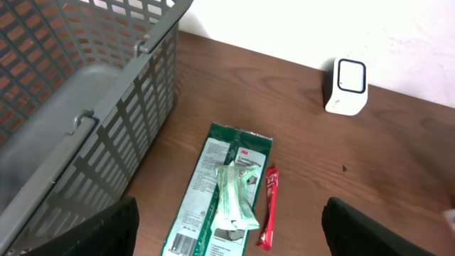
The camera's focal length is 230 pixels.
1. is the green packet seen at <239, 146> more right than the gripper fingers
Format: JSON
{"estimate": true}
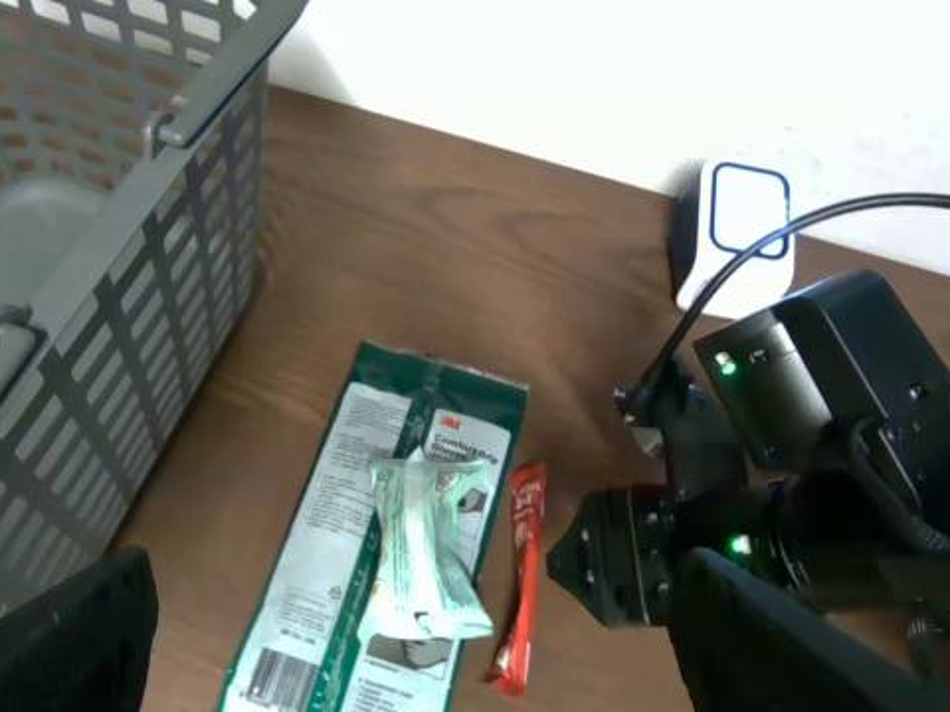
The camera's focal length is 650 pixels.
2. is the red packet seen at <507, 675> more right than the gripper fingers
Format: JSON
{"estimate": true}
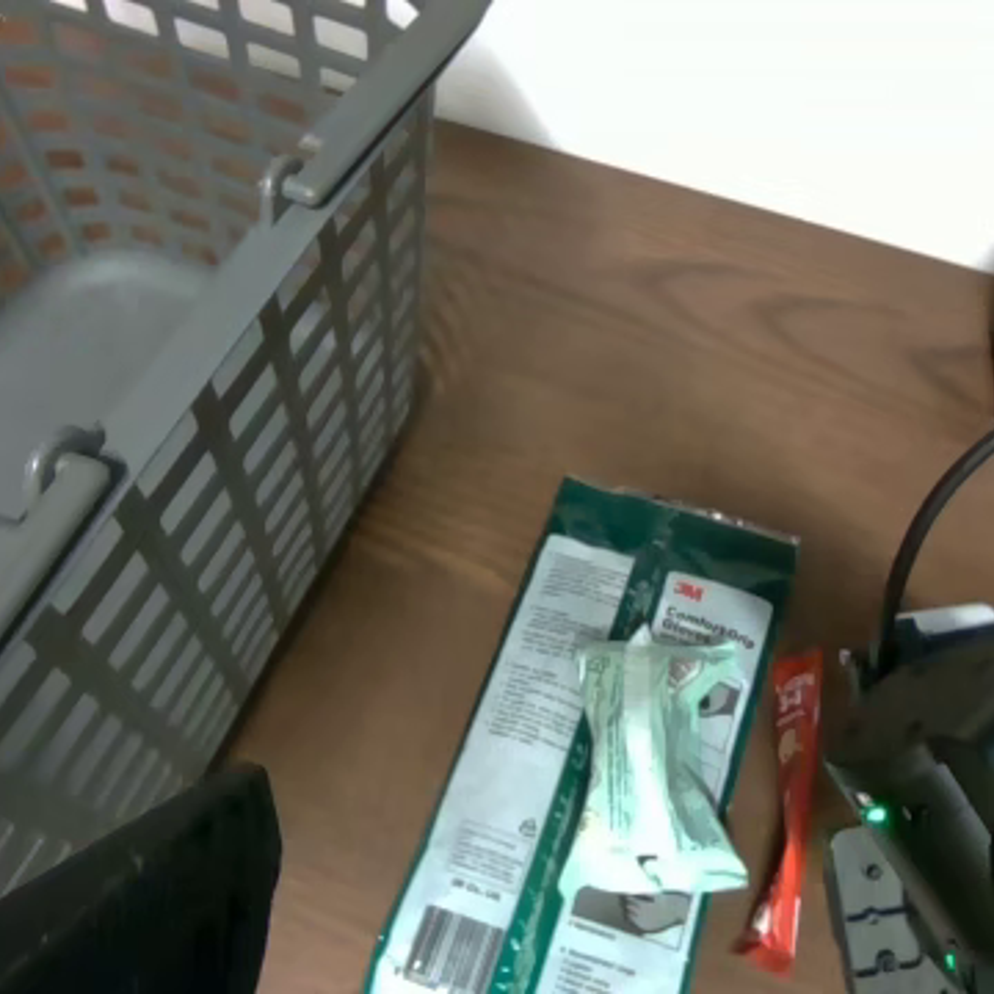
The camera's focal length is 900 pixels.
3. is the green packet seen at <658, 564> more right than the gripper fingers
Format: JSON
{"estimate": true}
